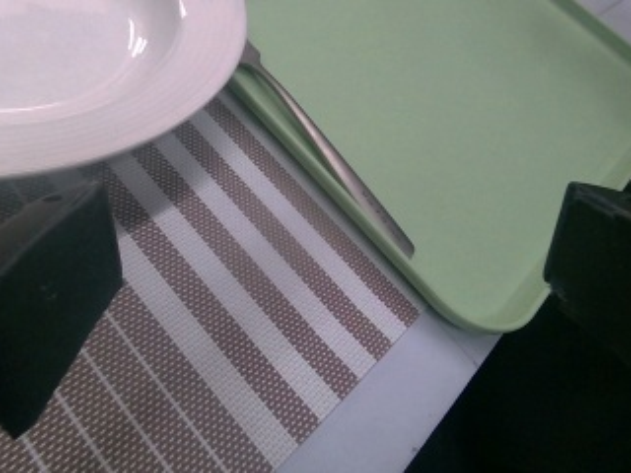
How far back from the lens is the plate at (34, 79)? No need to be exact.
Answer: 7 inches
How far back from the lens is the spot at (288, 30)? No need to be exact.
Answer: 10 inches
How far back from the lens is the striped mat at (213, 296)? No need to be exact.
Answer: 6 inches
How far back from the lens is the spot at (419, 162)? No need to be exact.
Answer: 9 inches
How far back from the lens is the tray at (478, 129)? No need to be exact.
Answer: 11 inches
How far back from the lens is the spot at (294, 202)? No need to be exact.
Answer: 8 inches
